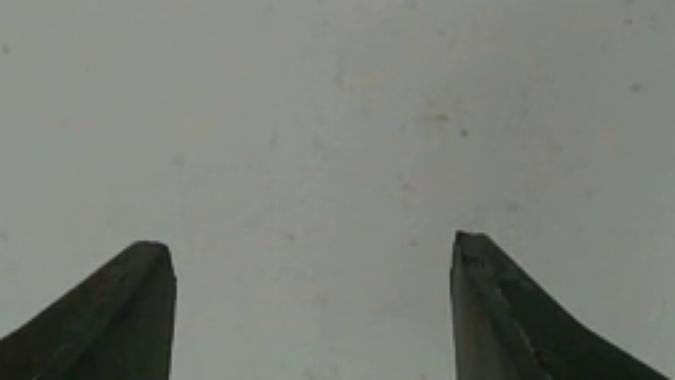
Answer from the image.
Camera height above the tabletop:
24.7 centimeters
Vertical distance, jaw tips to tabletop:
11.8 centimeters
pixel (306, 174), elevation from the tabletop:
0.0 centimeters
